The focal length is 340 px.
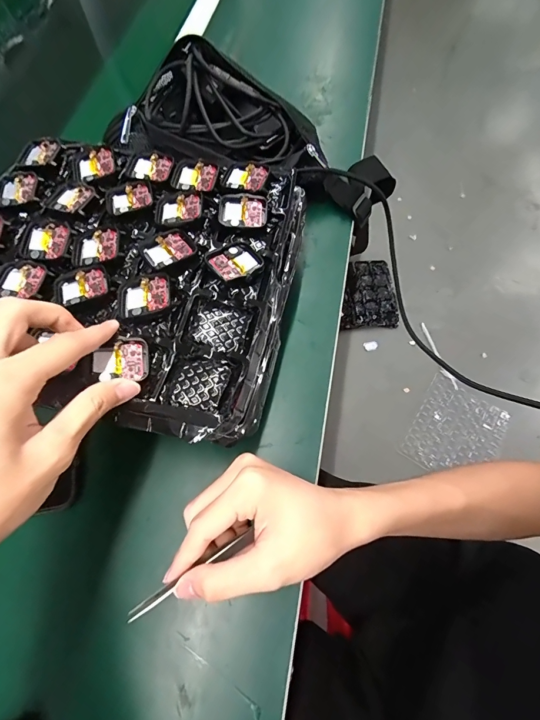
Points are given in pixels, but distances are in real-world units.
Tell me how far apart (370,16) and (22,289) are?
906 mm

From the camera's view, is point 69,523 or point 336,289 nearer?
point 69,523

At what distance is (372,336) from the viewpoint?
1.14 m

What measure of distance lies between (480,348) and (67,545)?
119.0 cm

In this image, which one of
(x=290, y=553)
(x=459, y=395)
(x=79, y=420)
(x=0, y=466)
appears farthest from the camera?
(x=459, y=395)

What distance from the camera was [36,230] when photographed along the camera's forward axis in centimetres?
30.3

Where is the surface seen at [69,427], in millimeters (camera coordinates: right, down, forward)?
(-117, 40, 202)

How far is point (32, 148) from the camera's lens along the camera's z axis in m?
0.35

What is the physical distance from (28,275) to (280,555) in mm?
296

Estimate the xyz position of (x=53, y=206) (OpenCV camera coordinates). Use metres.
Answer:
(-0.204, -0.145, 0.326)

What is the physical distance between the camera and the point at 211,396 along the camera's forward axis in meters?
0.25

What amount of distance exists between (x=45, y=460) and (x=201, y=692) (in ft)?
0.73

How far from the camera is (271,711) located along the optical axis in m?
0.25

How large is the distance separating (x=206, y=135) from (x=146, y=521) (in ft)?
1.31

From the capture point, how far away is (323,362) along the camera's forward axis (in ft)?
1.18

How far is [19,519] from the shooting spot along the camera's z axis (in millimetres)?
179

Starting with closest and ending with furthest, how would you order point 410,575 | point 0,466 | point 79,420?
point 0,466 → point 79,420 → point 410,575

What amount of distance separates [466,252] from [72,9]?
141.9 centimetres

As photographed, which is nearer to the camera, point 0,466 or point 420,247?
point 0,466

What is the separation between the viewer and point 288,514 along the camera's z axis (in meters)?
0.24

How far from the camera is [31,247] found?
0.982 feet

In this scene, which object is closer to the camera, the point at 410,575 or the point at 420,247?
the point at 410,575

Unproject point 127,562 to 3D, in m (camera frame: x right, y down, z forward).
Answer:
(-0.124, 0.177, 0.302)
